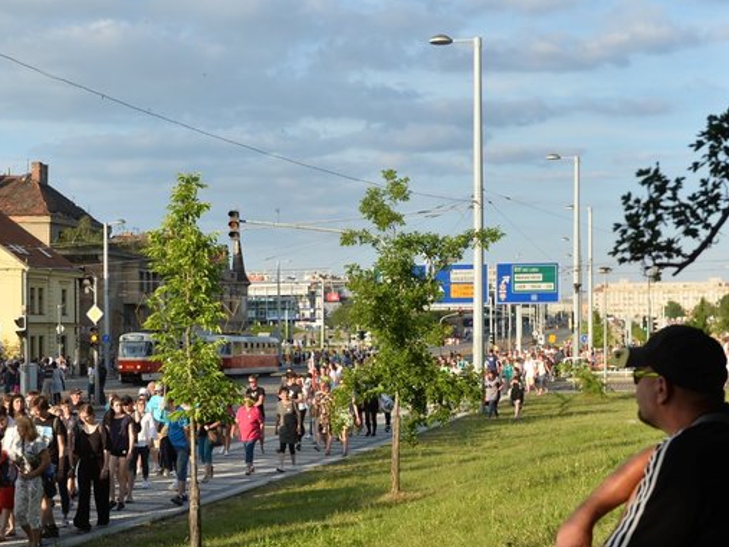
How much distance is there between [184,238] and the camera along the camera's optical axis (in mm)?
12584

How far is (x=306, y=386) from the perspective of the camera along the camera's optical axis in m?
35.8

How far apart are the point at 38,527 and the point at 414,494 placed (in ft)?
20.0

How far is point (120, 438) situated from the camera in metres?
19.2

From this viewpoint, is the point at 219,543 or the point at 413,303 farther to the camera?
the point at 413,303

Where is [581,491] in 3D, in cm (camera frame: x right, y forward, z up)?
(257, 1536, -259)

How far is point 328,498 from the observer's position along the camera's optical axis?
1972 centimetres

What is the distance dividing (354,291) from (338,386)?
5.18 ft

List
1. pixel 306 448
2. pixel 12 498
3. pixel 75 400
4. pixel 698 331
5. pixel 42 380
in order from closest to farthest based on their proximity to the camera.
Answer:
1. pixel 698 331
2. pixel 12 498
3. pixel 75 400
4. pixel 306 448
5. pixel 42 380

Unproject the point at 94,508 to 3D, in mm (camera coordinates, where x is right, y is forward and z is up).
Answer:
(-4238, 19693, -3691)

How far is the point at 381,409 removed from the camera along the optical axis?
33955 mm

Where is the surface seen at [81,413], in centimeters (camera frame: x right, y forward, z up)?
(-400, 1777, -198)

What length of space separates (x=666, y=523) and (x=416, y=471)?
19270 mm

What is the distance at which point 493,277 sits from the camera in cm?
5778

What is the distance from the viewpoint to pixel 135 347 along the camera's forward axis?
62128mm

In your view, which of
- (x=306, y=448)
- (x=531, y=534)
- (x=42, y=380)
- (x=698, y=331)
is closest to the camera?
(x=698, y=331)

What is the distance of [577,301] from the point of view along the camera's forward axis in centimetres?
5720

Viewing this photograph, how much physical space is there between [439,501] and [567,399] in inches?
1168

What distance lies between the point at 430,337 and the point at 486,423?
1602 cm

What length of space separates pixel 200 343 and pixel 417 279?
7993mm

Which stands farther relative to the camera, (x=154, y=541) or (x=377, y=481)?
(x=377, y=481)

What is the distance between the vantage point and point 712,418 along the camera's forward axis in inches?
174

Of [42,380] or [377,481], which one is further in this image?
[42,380]
